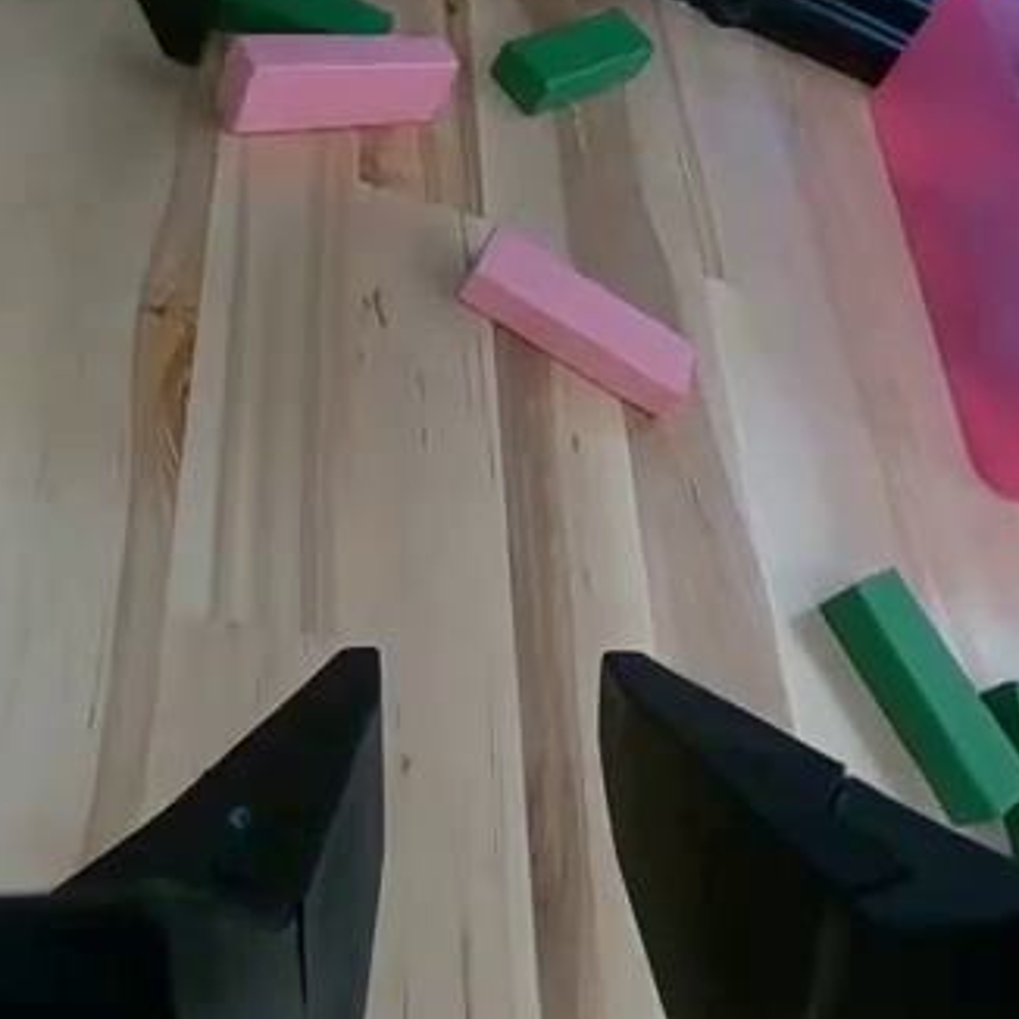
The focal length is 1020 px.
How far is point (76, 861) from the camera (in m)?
0.19
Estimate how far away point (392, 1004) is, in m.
0.20
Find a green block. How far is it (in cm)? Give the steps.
Pixel: (979, 779)
Edges: (856, 586), (1002, 815)
Apparent size = √((1002 - 856)² + (815 - 586)²) = 272 px
True size ≈ 7.3 cm
Depth = focal length × true size / apparent size = 1020 × 7.3 / 272 = 27.4 cm
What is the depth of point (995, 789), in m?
0.28
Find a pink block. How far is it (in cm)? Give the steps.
Pixel: (576, 323)
Edges: (480, 262), (687, 386)
Apparent size = √((687 - 480)² + (386 - 262)²) = 241 px
True size ≈ 7.3 cm
Depth = focal length × true size / apparent size = 1020 × 7.3 / 241 = 30.9 cm
